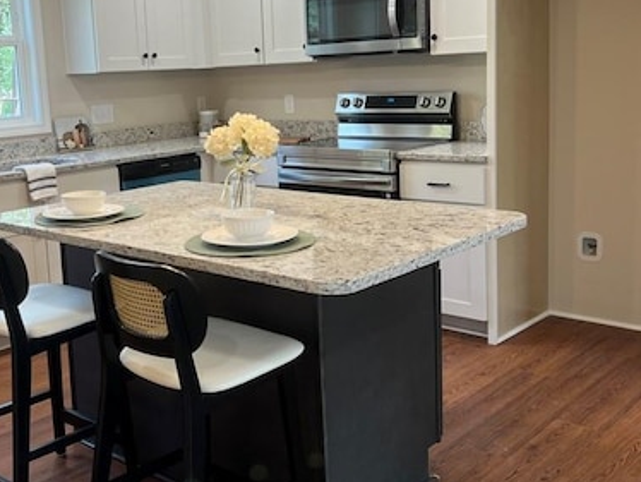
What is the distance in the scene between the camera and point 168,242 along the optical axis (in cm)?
226

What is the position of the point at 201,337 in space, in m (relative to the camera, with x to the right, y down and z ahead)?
(-0.27, 0.22, 1.87)

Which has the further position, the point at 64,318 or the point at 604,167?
the point at 604,167

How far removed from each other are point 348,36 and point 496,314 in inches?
63.6

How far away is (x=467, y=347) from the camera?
391 centimetres

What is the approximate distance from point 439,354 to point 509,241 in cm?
140

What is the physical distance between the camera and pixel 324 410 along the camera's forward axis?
7.27 feet

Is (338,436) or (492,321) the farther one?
(492,321)

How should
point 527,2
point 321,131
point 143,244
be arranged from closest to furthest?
point 143,244
point 527,2
point 321,131

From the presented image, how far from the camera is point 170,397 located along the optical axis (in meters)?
2.59

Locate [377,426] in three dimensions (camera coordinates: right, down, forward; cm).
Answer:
(16, 53, 243)

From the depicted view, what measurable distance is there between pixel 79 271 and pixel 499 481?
1592 mm

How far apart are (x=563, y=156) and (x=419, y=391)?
2002mm

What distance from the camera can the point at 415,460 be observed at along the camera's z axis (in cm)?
263

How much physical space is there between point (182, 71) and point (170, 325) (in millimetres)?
3852

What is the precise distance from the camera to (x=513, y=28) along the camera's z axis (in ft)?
12.3

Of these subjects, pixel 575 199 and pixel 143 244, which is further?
pixel 575 199

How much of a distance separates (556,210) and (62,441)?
2.73 meters

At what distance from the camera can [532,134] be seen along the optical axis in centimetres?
402

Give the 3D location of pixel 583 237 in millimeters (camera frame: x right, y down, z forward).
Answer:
(1291, -23, 4187)

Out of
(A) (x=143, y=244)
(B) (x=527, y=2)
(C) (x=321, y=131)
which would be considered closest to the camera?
(A) (x=143, y=244)

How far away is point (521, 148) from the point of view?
3.95 m

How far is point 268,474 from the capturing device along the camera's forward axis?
2.42 m
